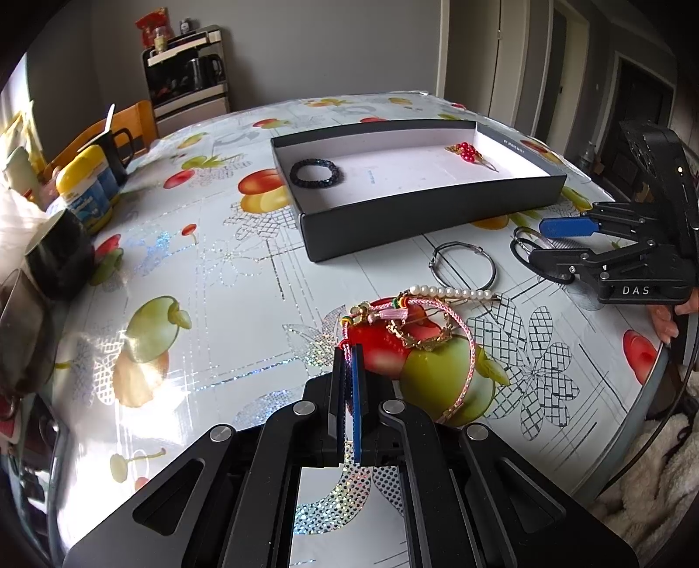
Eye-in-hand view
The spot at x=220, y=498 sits 46mm from the camera.
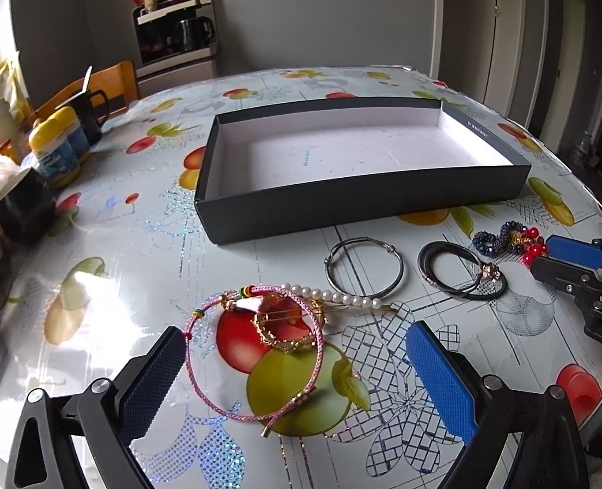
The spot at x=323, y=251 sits 180mm from the camera.
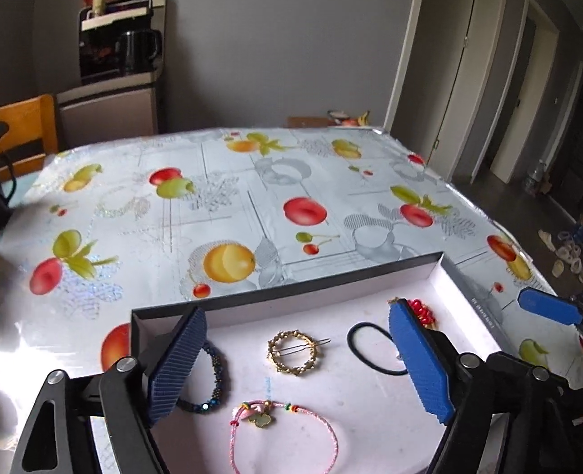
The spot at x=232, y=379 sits 183mm from the camera.
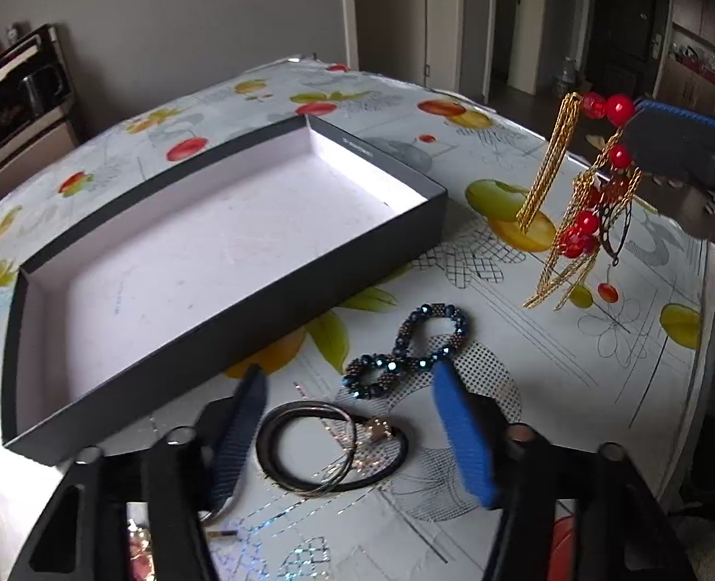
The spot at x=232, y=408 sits 83mm from the camera.
